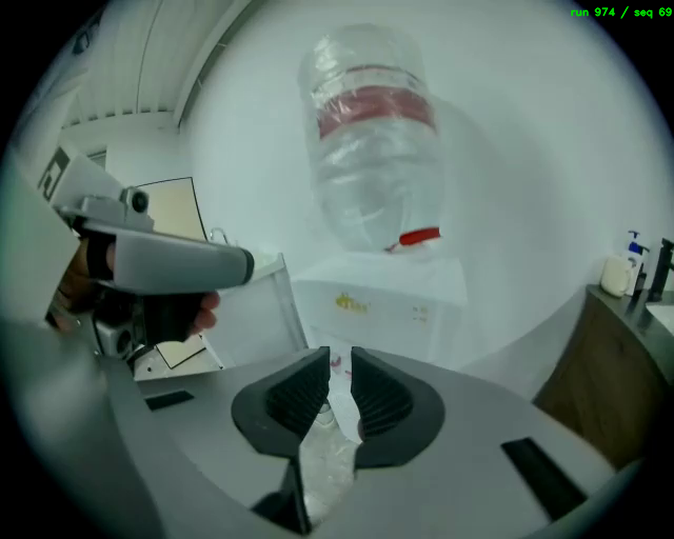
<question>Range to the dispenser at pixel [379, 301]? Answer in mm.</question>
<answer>196 millimeters</answer>
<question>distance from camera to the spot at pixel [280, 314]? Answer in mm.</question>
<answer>777 millimeters</answer>
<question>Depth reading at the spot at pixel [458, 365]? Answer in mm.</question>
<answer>375 millimeters</answer>
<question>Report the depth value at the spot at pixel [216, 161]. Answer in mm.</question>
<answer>846 millimeters</answer>
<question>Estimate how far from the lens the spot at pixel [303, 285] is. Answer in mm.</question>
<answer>277 millimeters</answer>
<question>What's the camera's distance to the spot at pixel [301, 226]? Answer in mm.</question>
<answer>611 millimeters</answer>
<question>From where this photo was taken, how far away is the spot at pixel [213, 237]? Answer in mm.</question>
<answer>1192 millimeters</answer>
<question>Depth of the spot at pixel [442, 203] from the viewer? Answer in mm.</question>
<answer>216 millimeters</answer>
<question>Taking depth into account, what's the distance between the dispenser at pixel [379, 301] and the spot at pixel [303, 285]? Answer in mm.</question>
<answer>139 millimeters</answer>
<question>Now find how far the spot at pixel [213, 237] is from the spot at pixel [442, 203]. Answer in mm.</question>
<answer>1616 millimeters</answer>
